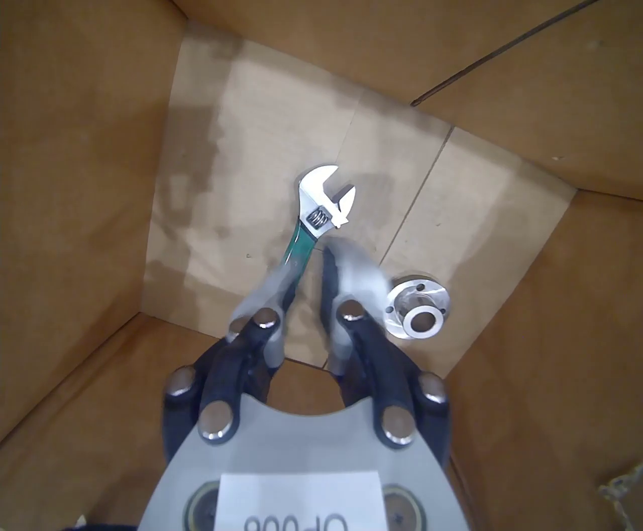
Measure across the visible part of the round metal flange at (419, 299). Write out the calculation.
Real span ≈ 5.1 cm
Endpoints: (410, 339), (425, 275)
Span in pixels = √((425 − 410)² + (339 − 275)²) = 66 px
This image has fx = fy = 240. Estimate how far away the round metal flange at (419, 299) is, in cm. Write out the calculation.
Distance from the camera = focal length × real span ÷ span in pixels = 240 × 5.1 ÷ 66 = 18.5 cm
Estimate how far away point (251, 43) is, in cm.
13.8
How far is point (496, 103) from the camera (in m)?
0.104
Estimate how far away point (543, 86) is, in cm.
7.9
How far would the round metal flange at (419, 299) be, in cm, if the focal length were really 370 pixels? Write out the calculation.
Distance from the camera = focal length × real span ÷ span in pixels = 370 × 5.1 ÷ 66 = 28.6 cm
